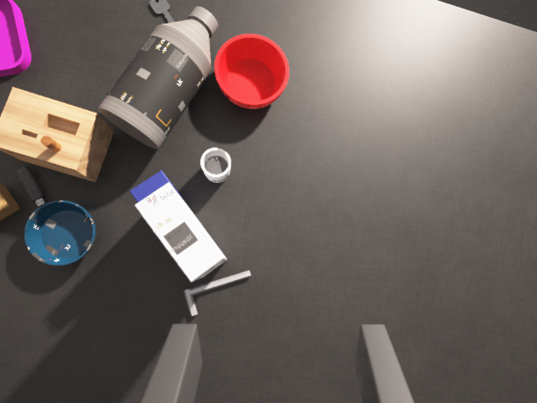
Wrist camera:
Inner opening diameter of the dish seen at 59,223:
0.063 m
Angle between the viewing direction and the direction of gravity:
11°
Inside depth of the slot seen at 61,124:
0.008 m
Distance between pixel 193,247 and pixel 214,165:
0.158 m
